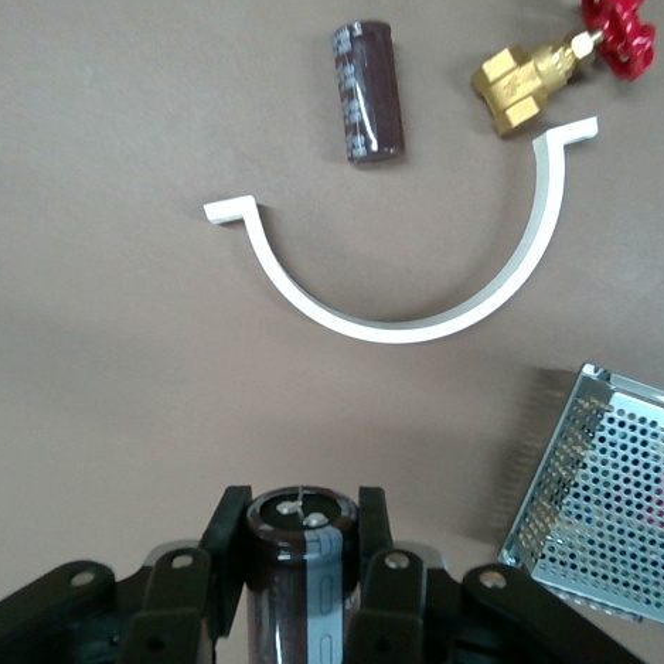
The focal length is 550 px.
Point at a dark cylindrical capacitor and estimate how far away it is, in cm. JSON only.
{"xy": [363, 44], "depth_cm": 25.8}
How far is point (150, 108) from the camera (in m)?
0.29
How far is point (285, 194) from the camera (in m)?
0.29
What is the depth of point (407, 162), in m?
0.29
